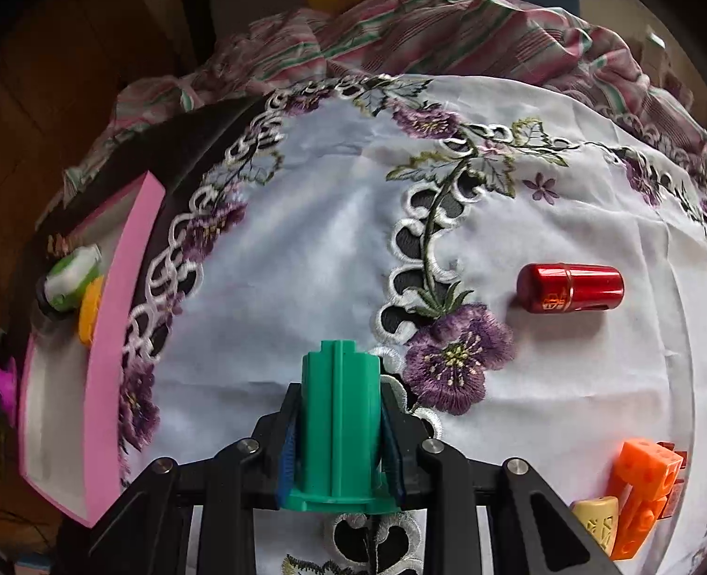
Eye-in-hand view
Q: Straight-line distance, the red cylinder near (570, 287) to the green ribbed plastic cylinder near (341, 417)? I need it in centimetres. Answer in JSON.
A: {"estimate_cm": 12.6}
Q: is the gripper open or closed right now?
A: it's closed around a green plastic object.
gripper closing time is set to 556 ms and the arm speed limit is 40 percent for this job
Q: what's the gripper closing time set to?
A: it's set to 556 ms.
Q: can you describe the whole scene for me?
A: a black gripper is holding a green ribbed plastic piece above a white cloth embroidered with purple flowers. a shiny red cylinder lies on the cloth, with some orange and tan pieces near the lower right corner. a pink-edged box with a few small items in it sits on the left, and a striped pink cloth is bunched up at the back.
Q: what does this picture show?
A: it shows a black gripper with a green plastic object between its jaws, over a table covered with a flowery embroidered cloth and a few small colorful items.
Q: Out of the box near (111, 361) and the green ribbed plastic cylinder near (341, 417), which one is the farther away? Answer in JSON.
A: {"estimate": "box"}
